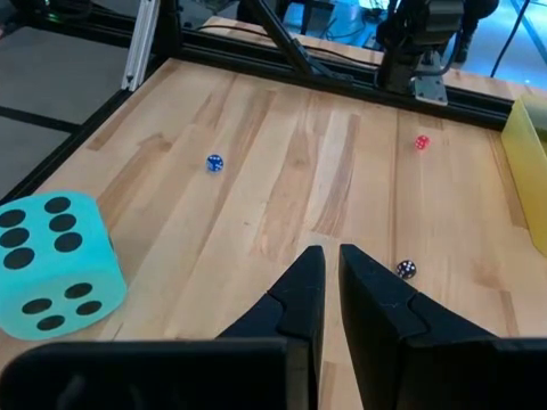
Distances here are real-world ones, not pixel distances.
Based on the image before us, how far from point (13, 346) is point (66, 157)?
219 millimetres

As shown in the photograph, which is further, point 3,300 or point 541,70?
point 541,70

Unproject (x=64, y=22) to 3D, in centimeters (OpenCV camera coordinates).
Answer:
(-34.0, -29.9, 62.8)

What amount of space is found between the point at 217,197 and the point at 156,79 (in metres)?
0.256

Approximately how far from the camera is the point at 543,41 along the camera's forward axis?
9.887 feet

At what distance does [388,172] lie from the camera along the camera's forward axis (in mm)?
458

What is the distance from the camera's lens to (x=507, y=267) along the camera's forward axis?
371 mm

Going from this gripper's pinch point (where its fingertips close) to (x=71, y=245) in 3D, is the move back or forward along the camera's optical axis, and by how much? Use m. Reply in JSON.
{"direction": "forward", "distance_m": 0.155}

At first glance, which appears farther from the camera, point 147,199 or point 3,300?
point 147,199

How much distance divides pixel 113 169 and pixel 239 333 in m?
0.408

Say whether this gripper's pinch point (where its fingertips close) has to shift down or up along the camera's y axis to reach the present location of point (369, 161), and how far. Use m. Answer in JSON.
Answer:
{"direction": "up", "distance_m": 0.075}

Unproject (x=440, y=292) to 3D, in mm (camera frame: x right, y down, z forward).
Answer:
(162, 84, 346)

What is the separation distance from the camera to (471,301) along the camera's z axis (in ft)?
1.120

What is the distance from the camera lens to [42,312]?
26.8cm

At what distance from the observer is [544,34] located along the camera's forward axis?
123.11 inches

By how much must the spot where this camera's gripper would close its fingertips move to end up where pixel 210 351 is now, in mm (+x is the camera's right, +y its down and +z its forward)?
(-25, -4, -74)

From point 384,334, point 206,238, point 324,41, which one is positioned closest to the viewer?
point 384,334

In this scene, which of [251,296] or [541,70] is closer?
[251,296]

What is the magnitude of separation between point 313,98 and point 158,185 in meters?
0.273

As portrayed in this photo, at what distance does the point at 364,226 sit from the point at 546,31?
4060 millimetres

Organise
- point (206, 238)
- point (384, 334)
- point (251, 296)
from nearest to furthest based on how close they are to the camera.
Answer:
point (384, 334)
point (251, 296)
point (206, 238)

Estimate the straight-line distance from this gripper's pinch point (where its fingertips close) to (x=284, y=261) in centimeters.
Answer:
25.5

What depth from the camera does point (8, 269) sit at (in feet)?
0.811

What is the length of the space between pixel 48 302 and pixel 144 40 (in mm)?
401

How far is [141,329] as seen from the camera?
307 millimetres

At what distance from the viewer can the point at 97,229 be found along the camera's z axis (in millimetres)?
276

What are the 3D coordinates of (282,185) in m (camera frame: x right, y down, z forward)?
(0.011, -0.023, 0.430)
